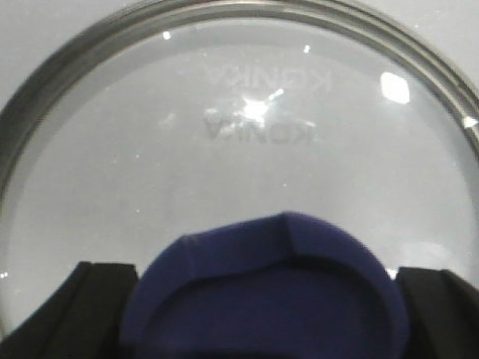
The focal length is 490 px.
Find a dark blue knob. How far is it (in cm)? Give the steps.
Location: (265, 326)
Edges: (121, 332), (407, 332)
Size in pixels = 407 - 121 = 286 px
Real size ≈ 5.6 cm
Distance from the camera = focal length * real size / size in pixels = 490 * 5.6 / 286 = 9.6 cm
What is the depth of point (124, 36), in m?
0.149
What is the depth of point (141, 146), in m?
0.154
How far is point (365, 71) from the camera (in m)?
0.154
